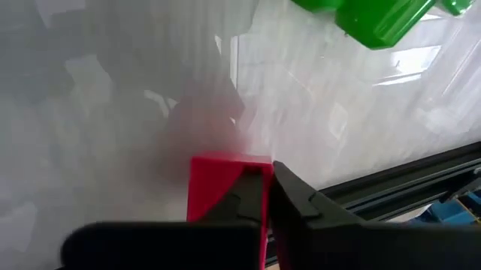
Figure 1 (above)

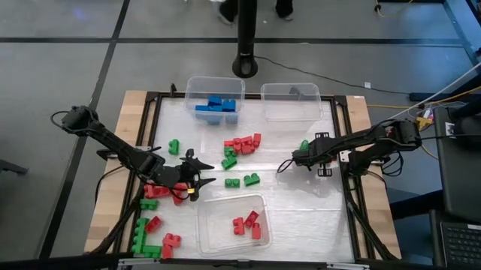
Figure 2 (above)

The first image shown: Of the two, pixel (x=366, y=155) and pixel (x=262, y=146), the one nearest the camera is pixel (x=262, y=146).
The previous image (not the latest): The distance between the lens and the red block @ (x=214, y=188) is 9.6cm.
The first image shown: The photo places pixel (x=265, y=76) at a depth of 10.3cm.
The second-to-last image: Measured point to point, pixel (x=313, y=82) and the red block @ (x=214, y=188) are 6.7cm apart.
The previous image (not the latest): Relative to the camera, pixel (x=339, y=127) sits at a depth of 14.4cm.
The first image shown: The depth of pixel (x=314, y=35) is 9.9cm.
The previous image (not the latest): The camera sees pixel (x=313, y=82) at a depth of 11.5cm.
